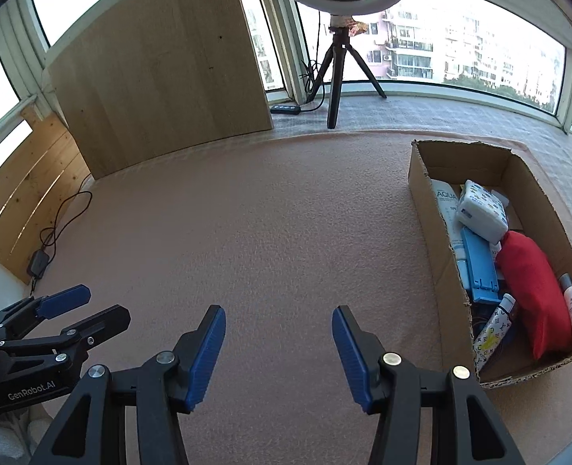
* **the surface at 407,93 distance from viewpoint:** 444 millimeters
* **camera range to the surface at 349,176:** 305 millimeters
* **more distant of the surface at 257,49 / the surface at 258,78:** The surface at 257,49
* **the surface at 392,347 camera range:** 172 millimeters
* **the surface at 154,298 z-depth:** 246 millimeters
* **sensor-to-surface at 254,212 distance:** 298 millimeters
